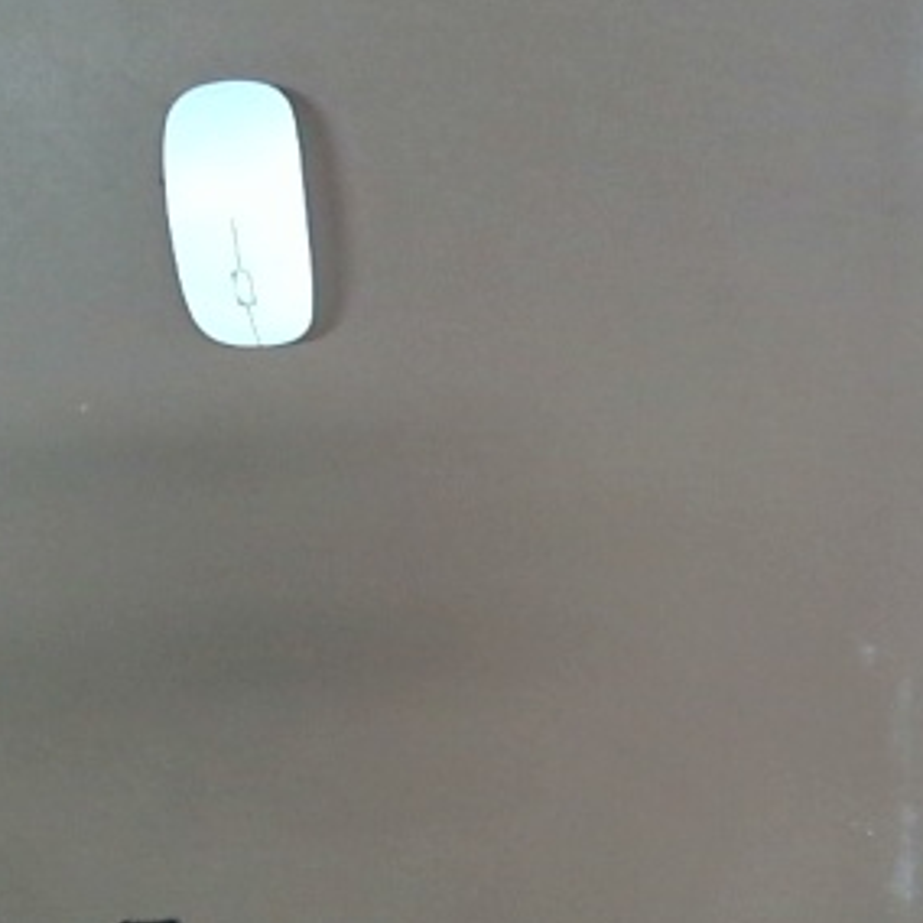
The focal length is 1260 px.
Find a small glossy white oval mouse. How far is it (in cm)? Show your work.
Location: (232, 141)
Edge pixels: (223, 83), (251, 345)
Span in the image = √((251 - 223)² + (345 - 83)²) = 263 px
True span ≈ 11.2 cm
Depth = focal length · true span / span in the image = 1260 · 11.2 / 263 = 53.7 cm
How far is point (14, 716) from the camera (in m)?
0.61
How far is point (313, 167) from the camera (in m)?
0.55
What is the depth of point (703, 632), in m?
0.59
